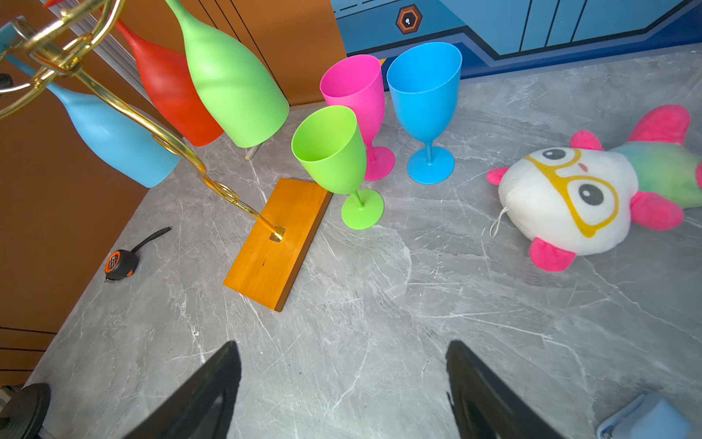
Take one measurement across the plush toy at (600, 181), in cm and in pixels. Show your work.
True size ≈ 12.6 cm
Edge pixels: (581, 131), (623, 239)
Size in pixels = √((623 − 581)² + (239 − 131)²) = 116 px
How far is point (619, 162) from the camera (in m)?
0.25
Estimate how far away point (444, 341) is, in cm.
29.1
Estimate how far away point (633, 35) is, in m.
0.39
